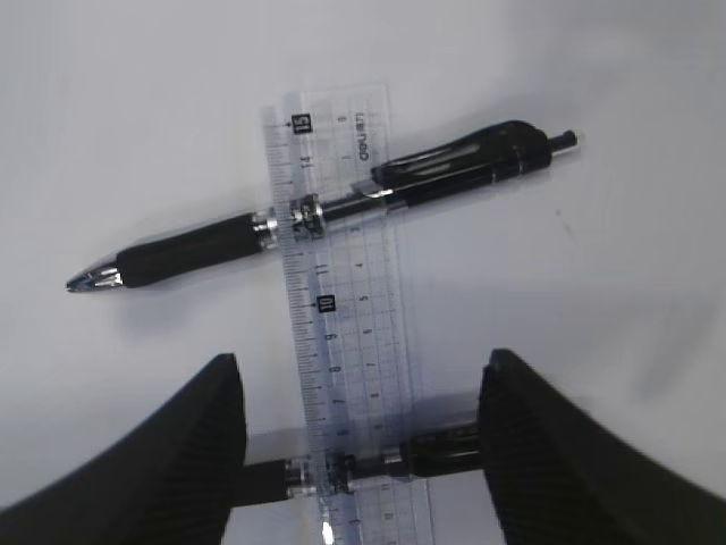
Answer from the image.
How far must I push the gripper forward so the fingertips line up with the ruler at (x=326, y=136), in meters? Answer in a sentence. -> The gripper's remaining advance to be level with the ruler at (x=326, y=136) is 0.058 meters.
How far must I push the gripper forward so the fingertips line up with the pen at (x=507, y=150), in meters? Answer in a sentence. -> The gripper's remaining advance to be level with the pen at (x=507, y=150) is 0.052 meters.
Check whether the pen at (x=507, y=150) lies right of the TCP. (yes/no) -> Yes.
